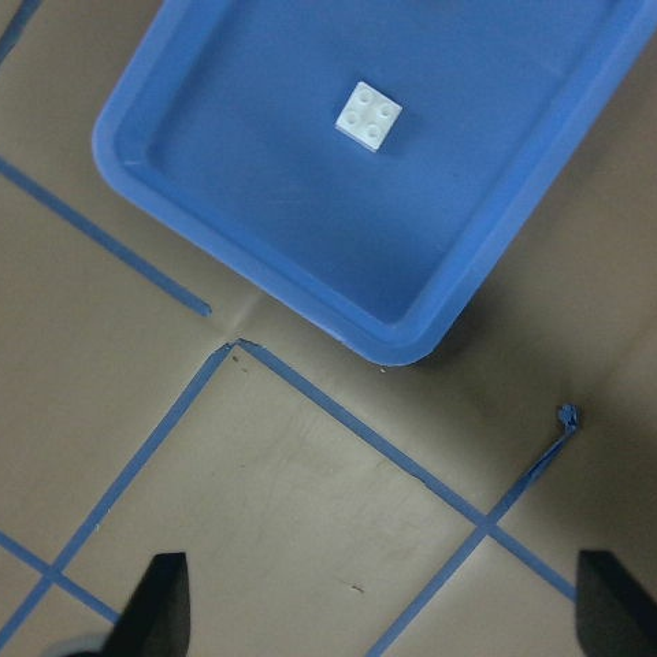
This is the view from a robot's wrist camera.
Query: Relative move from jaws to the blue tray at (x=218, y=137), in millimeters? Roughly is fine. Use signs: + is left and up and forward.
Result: [96, 159, 298]
